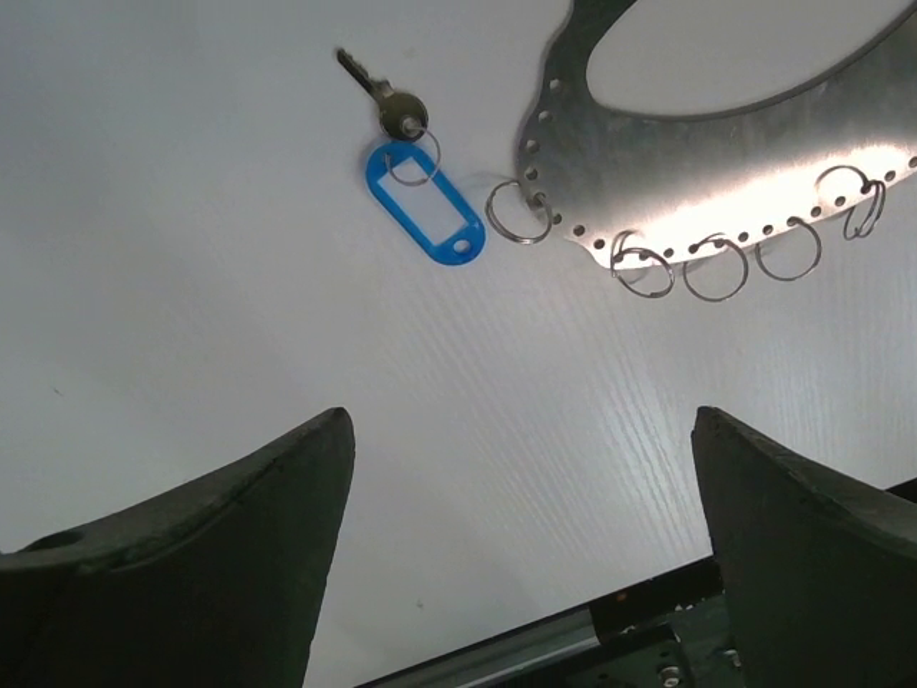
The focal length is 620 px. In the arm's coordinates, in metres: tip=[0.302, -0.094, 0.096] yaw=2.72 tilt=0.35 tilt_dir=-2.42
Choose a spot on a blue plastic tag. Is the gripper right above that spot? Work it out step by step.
Blue plastic tag: at (460, 247)
Spot straight below the gripper: (487, 268)
Offset right in the picture ≈ -0.009 m
Offset up in the picture ≈ 0.009 m
Picture right, in the arm's axes = (cos(yaw), sin(yaw)) = (cos(2.72), sin(2.72)) = (-0.912, 0.409)
Picture up, in the arm's axes = (-sin(yaw), cos(yaw)) = (-0.409, -0.912)
Move = offset right × picture right + offset up × picture up = -0.009 × (-0.912, 0.409) + 0.009 × (-0.409, -0.912) = (0.005, -0.012) m
Target = tip + move = (0.302, -0.094) + (0.005, -0.012) = (0.307, -0.106) m
Distance to move = √(0.005² + (-0.012)²) = 0.013 m
Lined up (within 0.02 m)? 0.013 < 0.02, so yes
